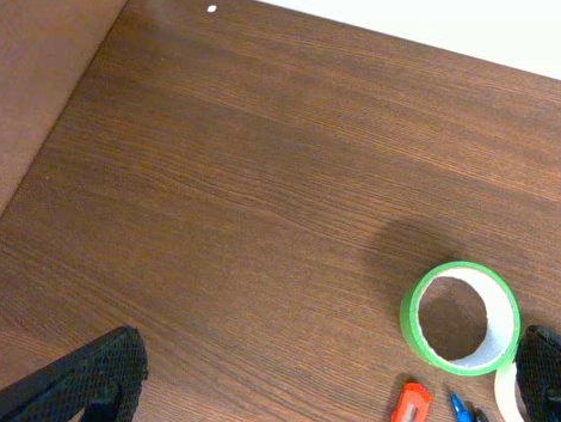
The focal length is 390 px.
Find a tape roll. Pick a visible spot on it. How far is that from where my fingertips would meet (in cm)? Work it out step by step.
Where the fingertips would meet: at (330, 344), depth ~ 9.5 cm
Tape roll: at (495, 350), depth ~ 31.8 cm
Forward = object depth - fingertip depth = 31.8 - 9.5 = 22.3 cm
Right of the fingertips ~ 13.5 cm
Down from the fingertips ~ 8.5 cm
Distance = sqrt(forward**2 + right**2 + down**2) = sqrt(22.3**2 + 13.5**2 + 8.5**2) = 27.4 cm
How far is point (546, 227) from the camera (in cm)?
38.9
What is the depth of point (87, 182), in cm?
40.4
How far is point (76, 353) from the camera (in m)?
0.076
